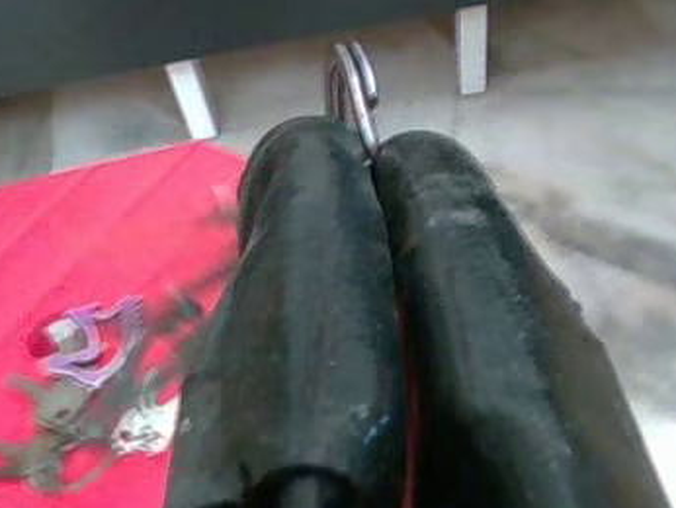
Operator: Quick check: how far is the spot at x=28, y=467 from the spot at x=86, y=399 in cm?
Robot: Around 4cm
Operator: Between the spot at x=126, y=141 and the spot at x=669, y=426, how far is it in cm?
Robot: Around 82cm
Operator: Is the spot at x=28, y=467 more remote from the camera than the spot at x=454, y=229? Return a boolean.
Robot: True
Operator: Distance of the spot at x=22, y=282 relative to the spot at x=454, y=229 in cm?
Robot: Around 43cm
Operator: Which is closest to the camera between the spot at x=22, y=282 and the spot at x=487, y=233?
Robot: The spot at x=487, y=233
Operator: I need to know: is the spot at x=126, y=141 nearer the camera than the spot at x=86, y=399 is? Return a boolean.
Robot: False
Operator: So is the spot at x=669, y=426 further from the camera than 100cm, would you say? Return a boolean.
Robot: False
